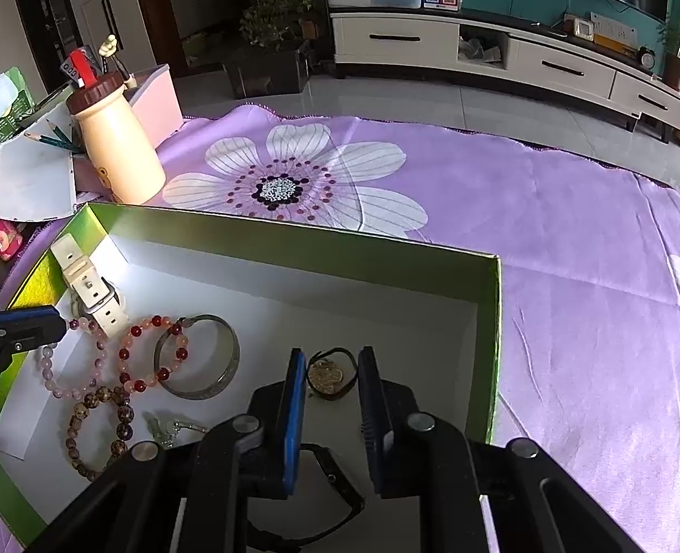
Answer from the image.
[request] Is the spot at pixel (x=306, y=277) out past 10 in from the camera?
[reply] no
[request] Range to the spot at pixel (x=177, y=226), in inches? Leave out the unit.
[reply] 7
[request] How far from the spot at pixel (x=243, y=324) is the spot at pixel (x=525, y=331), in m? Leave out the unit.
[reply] 0.18
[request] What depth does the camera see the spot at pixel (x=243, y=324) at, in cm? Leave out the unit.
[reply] 21
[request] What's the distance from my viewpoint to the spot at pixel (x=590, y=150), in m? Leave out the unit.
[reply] 1.09
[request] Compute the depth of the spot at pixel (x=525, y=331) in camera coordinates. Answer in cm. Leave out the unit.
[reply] 19
